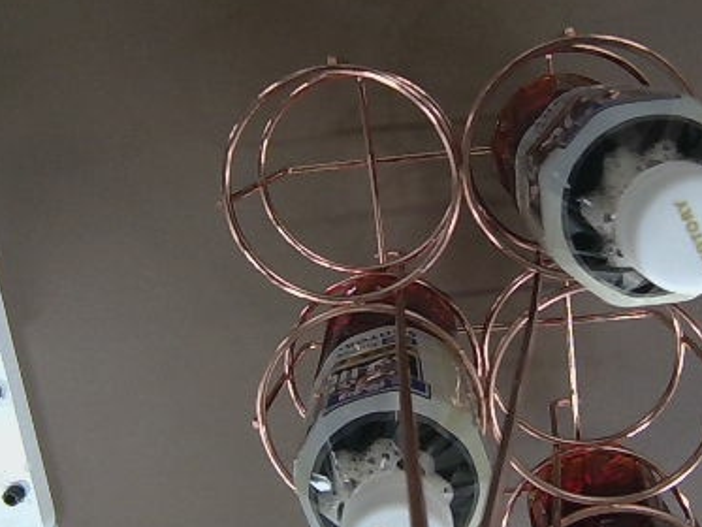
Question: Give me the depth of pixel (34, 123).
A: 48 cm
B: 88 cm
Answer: A

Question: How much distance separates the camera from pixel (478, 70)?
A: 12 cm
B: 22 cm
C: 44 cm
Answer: C

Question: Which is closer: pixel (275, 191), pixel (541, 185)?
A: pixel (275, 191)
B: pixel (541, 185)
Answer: B

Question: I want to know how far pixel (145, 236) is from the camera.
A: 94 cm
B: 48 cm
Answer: B

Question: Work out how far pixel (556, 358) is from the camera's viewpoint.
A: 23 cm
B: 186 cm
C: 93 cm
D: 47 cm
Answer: D

